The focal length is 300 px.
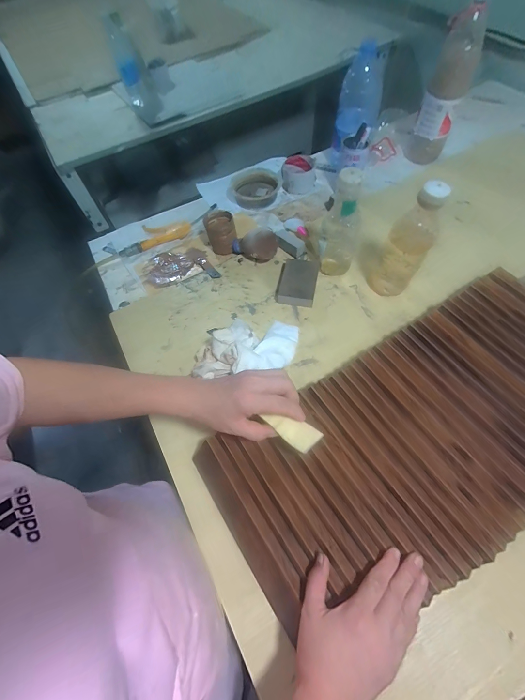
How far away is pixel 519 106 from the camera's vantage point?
935 millimetres

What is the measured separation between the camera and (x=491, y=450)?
15.39 inches

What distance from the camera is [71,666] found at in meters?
0.17

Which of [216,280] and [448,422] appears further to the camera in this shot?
[216,280]

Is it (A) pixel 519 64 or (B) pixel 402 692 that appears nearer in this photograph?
(B) pixel 402 692

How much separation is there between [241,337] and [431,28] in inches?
54.53

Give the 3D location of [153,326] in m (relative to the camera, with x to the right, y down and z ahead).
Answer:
(-0.217, -0.047, 0.596)

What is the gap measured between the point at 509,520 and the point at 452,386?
0.567 ft

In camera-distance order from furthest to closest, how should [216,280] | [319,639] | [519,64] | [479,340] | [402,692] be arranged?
[519,64] > [216,280] > [479,340] > [402,692] > [319,639]

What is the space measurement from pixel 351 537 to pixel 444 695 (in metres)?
0.19

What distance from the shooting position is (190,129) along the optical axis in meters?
1.03

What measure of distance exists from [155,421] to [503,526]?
486 millimetres

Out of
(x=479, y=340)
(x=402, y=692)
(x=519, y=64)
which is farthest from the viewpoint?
(x=519, y=64)

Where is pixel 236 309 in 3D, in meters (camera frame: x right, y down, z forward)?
(-0.052, -0.082, 0.597)

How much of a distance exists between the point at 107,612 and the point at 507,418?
49.3 centimetres

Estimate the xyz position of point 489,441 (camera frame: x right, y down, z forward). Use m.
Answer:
(0.301, 0.121, 0.396)

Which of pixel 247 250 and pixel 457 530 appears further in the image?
pixel 247 250

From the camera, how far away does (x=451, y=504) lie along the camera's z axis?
370 millimetres

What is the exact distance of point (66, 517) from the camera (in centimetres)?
22.6

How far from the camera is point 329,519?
372 mm

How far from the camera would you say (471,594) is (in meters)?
0.37

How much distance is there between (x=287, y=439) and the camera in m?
0.37

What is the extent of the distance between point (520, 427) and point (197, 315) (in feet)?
1.77
